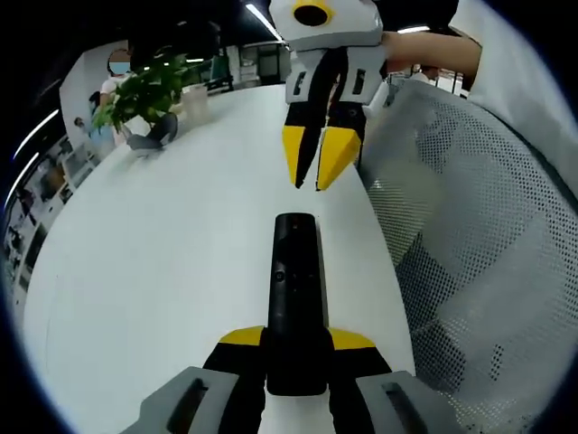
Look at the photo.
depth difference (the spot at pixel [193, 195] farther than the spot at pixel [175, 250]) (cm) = 5.9
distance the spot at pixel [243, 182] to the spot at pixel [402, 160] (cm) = 21.4
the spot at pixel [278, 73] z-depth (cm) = 442.4
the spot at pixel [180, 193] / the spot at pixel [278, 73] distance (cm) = 652.5
